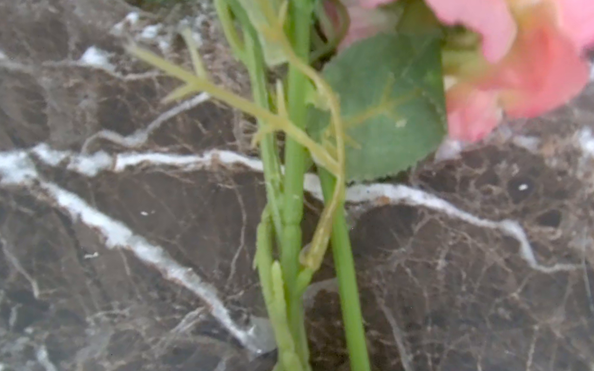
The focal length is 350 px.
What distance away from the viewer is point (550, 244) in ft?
0.319

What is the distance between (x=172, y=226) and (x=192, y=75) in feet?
0.150

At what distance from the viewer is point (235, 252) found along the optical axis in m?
0.106

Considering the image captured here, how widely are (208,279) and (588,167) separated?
0.120 metres

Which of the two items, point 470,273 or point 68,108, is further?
point 68,108

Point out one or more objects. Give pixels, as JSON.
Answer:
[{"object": "stems", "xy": [295, 217]}, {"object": "bouquets", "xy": [390, 99]}]

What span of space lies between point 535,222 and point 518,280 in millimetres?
17

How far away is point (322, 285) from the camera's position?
0.102 m

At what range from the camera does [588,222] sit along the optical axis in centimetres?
9.7

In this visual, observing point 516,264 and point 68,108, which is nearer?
point 516,264

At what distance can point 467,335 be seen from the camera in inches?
3.76

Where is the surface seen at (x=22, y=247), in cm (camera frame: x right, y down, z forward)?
(-8.2, 1.8, 11.3)

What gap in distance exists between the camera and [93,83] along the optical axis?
120 mm

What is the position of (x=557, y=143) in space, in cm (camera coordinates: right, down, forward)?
(8.1, -1.2, 10.2)

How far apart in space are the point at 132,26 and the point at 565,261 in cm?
15.3

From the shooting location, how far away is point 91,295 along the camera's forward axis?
0.356ft

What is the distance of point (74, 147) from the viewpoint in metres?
0.117
